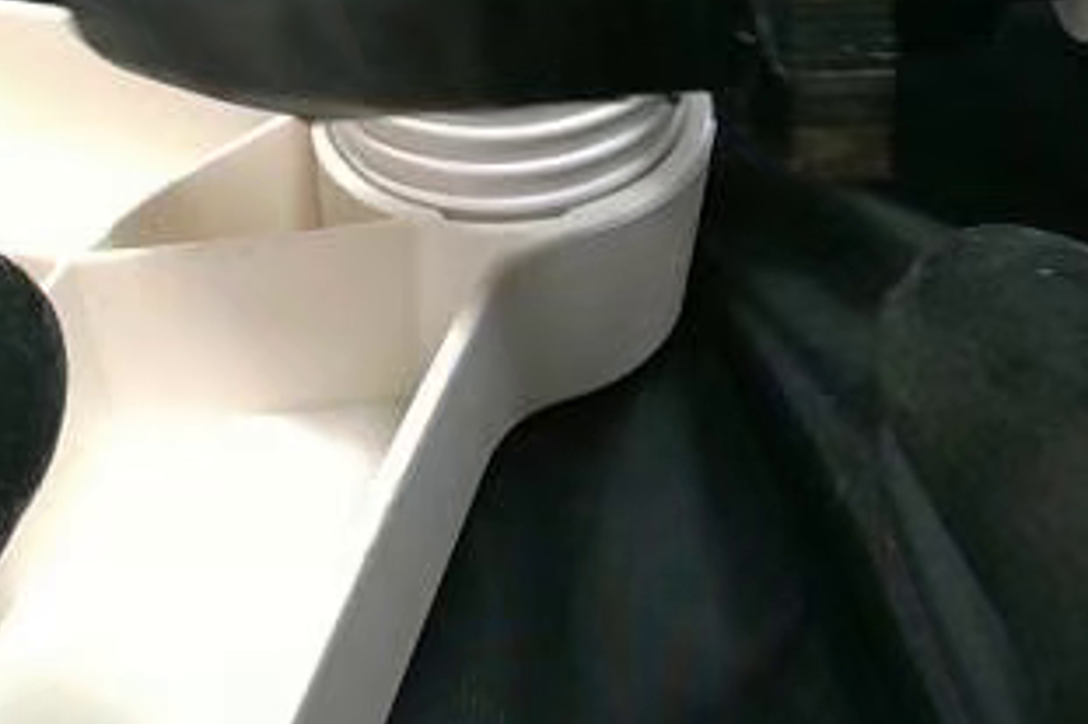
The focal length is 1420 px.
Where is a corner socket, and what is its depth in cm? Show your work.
Position in the image: (530, 208)
Edges: (329, 178), (670, 153)
Size in the image = √((670 − 329)² + (178 − 153)²) = 342 px
Real size ≈ 4.5 cm
Depth = focal length × real size ÷ size in the image = 1420 × 4.5 ÷ 342 = 18.7 cm
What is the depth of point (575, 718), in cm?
16.7
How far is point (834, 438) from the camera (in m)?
0.19
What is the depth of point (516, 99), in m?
0.14
